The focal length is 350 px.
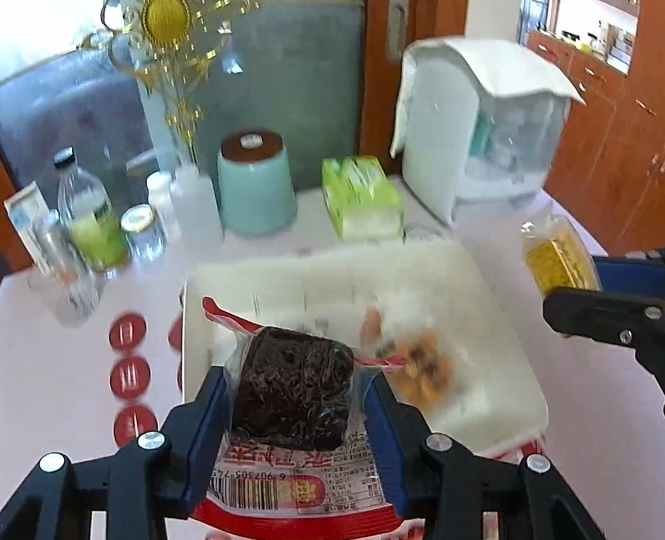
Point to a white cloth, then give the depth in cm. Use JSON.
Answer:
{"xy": [510, 70], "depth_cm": 36.3}

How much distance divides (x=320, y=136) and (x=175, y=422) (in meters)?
0.57

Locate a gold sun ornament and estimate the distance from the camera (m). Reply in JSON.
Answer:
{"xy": [167, 17], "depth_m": 0.325}

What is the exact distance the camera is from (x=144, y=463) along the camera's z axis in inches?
2.27

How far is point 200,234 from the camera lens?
0.47 metres

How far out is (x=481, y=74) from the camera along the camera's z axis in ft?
1.13

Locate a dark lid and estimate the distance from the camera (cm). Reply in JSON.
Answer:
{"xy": [251, 147], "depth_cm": 43.3}

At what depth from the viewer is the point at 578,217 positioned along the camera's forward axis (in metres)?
1.65

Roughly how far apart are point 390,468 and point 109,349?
0.41m

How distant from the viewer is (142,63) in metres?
0.35

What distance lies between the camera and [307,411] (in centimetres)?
10.5

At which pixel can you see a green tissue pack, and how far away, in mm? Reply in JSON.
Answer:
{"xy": [360, 194], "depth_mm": 478}

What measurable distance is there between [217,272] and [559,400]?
0.44 metres

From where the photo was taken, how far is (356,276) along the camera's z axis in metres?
0.40

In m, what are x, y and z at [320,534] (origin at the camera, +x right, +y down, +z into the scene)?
(-0.001, 0.085, 0.088)

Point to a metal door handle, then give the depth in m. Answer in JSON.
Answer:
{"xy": [397, 20], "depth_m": 0.446}

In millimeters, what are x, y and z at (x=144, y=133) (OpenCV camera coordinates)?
(-270, -208, 429)

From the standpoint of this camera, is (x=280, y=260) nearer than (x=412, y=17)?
Yes

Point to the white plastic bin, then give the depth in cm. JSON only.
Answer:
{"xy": [489, 301], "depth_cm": 34.4}

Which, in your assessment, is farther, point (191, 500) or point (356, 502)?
point (356, 502)

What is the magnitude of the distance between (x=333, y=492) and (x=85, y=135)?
0.53m

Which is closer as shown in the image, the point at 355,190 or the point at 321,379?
the point at 321,379

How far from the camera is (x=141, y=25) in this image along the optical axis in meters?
0.32
